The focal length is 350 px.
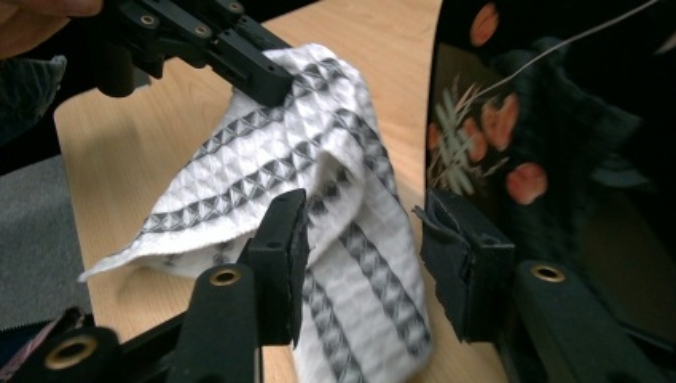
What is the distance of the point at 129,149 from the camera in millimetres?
295

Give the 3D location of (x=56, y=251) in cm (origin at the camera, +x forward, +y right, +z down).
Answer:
(102.1, -83.4, 17.8)

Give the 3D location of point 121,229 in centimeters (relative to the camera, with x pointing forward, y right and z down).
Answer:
(24.0, -15.0, 2.6)

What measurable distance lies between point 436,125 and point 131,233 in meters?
0.211

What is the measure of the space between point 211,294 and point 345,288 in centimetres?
11.1

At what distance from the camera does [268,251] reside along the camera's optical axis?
0.070m

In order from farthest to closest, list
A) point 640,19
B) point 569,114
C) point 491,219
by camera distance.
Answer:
point 491,219 > point 569,114 > point 640,19

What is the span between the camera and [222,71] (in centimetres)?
16.7

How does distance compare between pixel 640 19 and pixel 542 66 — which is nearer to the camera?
pixel 640 19

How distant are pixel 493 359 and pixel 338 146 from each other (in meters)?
0.125

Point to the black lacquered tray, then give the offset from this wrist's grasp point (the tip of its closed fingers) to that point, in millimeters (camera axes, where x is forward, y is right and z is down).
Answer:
(558, 142), offset (5, 66, -23)

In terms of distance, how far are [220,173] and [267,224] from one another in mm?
112

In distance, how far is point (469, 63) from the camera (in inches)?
6.22

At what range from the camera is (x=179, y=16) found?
0.507 feet

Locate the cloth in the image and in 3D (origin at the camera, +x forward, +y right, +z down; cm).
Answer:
(319, 200), at (15.9, -0.8, 0.4)

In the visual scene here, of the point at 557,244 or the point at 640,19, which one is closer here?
the point at 640,19

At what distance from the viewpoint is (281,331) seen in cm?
7.1

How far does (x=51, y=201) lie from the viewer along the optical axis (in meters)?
1.150

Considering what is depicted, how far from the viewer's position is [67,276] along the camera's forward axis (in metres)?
0.959
